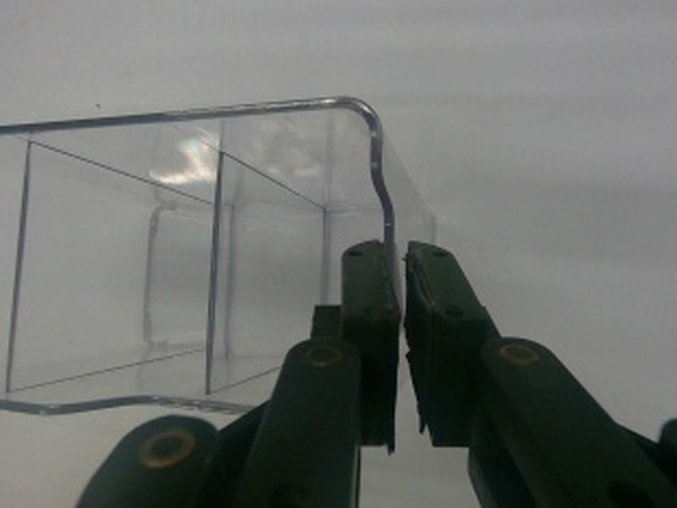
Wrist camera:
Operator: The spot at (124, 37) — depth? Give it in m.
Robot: 0.232 m
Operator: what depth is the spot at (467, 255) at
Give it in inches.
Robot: 6.8 in
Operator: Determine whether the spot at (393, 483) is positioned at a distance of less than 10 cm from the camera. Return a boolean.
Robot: false
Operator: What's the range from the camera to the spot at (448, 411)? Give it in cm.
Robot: 8.0 cm
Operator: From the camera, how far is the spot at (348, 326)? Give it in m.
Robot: 0.079 m
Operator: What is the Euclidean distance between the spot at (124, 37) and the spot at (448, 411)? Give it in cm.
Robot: 23.6 cm
